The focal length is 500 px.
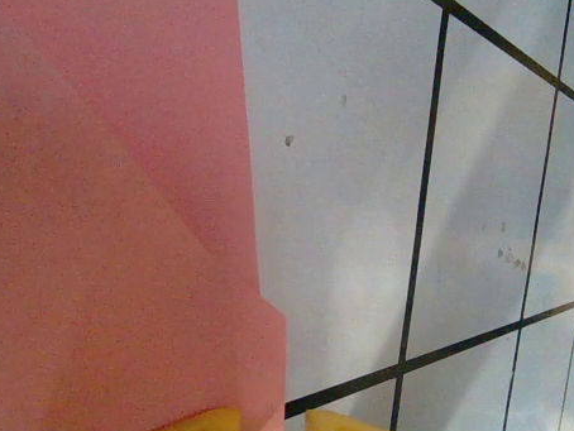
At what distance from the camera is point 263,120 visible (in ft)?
0.304

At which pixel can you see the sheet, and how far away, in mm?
(52, 262), 62 mm

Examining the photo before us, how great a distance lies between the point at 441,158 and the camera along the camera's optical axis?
0.145m

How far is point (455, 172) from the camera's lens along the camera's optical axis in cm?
15.2

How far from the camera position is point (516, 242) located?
7.81 inches

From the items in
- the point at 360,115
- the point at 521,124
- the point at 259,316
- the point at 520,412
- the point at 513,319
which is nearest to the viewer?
the point at 259,316

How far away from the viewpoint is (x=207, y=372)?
0.082m

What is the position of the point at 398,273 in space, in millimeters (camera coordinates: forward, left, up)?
(135, -30, -16)

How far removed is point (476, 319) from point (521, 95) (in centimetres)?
8.1

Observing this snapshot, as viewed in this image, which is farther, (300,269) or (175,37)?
(300,269)

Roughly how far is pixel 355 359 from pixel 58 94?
0.093m

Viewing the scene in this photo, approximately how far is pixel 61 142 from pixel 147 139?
0.014 meters

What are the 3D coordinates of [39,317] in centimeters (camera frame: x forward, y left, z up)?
(6.2, 3.2, -1.3)

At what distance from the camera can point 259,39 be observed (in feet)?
0.295

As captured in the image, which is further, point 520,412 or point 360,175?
point 520,412

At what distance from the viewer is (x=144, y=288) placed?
72 millimetres

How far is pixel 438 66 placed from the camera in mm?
137

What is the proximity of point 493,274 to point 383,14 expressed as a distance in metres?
0.110
